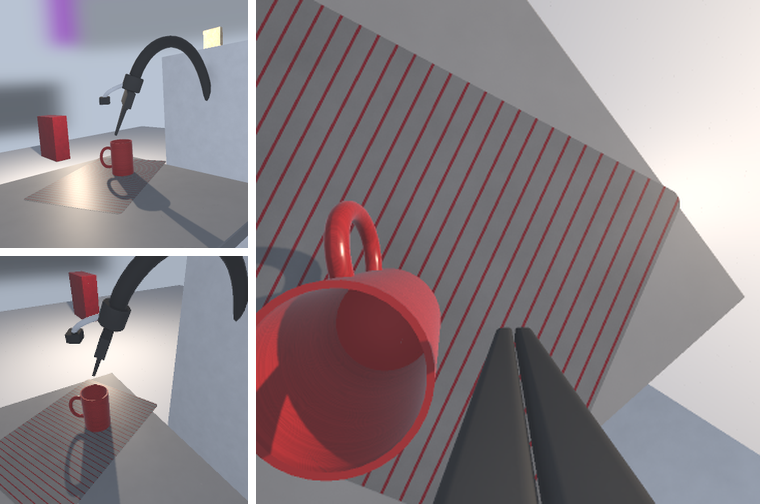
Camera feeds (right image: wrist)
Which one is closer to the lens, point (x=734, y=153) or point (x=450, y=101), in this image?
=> Point (x=450, y=101) is in front.
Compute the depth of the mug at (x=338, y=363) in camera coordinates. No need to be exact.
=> 187 millimetres, roughly.
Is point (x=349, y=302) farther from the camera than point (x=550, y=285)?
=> no
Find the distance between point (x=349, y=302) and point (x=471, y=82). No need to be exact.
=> Approximately 177 millimetres.
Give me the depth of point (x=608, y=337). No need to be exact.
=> Around 245 millimetres.
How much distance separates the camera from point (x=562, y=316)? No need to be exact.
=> The camera is 239 millimetres from point (x=562, y=316).
